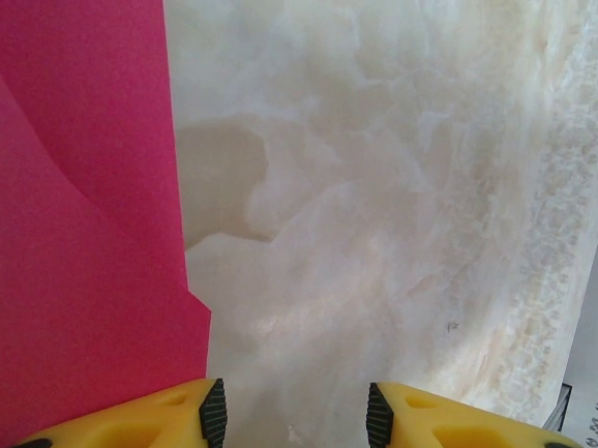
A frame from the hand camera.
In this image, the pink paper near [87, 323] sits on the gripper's left.
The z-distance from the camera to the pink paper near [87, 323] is 69 millimeters.
